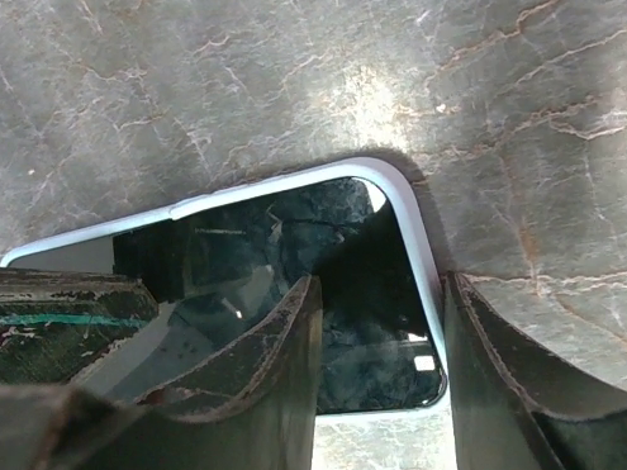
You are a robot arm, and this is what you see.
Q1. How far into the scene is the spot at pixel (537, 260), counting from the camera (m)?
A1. 0.137 metres.

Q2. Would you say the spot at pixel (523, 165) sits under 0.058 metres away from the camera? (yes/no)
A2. No.

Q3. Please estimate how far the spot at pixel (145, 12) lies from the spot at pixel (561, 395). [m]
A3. 0.146 metres.

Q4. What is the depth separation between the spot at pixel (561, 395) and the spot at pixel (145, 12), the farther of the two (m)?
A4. 0.090 metres.

